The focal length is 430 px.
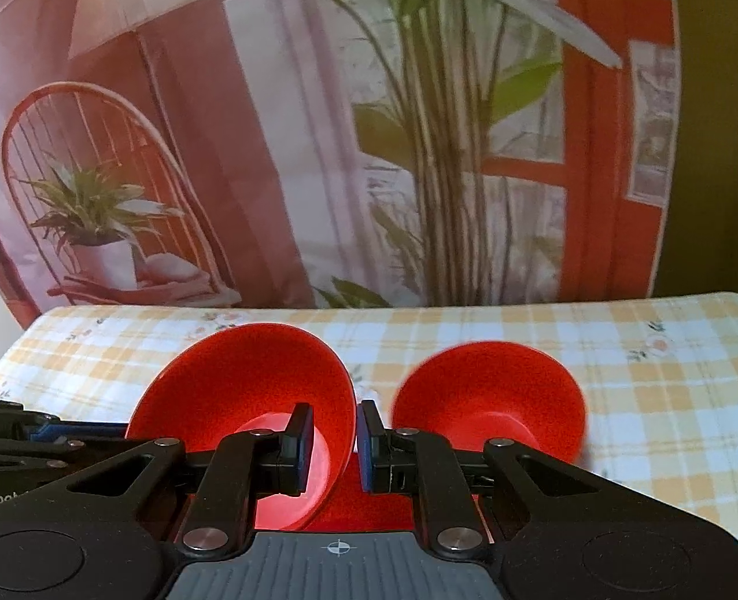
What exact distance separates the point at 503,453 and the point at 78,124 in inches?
23.24

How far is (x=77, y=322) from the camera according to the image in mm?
519

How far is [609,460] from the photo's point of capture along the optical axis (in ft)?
0.815

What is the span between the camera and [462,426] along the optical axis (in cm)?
29.5

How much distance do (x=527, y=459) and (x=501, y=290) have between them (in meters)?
0.388

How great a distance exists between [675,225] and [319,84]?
37.4 centimetres

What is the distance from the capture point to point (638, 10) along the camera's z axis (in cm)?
24.2

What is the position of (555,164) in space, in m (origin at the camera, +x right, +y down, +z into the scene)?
(0.170, -0.123, 0.353)

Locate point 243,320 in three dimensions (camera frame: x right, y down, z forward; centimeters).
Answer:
(-13.7, 2.2, 45.9)

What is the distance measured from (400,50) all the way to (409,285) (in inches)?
10.22

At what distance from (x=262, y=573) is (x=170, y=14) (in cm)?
46.4

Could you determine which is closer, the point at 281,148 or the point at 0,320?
the point at 281,148

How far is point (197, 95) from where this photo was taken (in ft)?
1.278

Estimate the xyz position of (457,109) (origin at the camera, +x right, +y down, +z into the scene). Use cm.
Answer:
(7.9, -16.5, 34.5)

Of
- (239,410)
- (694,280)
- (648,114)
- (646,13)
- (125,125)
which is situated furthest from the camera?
(125,125)

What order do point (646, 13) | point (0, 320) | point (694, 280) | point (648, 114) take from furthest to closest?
1. point (0, 320)
2. point (694, 280)
3. point (648, 114)
4. point (646, 13)

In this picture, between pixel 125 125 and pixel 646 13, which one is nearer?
pixel 646 13

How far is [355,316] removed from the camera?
43.5 centimetres

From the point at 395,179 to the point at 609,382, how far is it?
0.881ft

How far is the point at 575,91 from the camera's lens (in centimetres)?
30.7

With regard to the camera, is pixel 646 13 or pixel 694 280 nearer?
pixel 646 13

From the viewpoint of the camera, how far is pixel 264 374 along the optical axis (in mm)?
199

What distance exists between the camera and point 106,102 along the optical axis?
1.335ft
